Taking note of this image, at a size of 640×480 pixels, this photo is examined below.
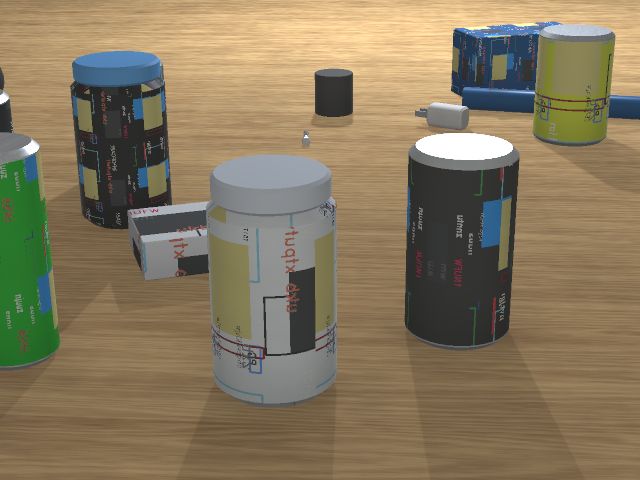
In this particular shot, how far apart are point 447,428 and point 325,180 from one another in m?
0.148

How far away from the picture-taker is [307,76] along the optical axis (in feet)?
4.533

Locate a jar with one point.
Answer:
(273, 279)

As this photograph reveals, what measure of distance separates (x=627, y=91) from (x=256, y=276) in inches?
33.65

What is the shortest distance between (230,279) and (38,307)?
13.5 centimetres

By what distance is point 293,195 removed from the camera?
553 mm

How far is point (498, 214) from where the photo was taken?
63.1 centimetres

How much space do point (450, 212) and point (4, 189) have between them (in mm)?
253

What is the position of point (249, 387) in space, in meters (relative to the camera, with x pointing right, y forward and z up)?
(-0.039, 0.590, -0.081)

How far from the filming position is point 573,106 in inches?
41.61

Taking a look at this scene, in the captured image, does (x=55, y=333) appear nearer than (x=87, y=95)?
Yes

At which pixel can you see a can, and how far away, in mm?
[460, 239], 631 mm

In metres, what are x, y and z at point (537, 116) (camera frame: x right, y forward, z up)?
(0.220, 1.088, 0.125)

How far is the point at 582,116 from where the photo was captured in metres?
1.060

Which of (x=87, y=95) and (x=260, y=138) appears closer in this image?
(x=87, y=95)

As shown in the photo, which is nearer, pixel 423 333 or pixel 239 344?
pixel 239 344

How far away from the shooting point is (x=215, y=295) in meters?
0.587

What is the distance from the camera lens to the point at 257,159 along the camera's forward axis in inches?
23.61

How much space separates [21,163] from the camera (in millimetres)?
601
